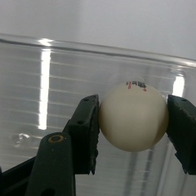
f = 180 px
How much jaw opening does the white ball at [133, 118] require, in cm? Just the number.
3.2

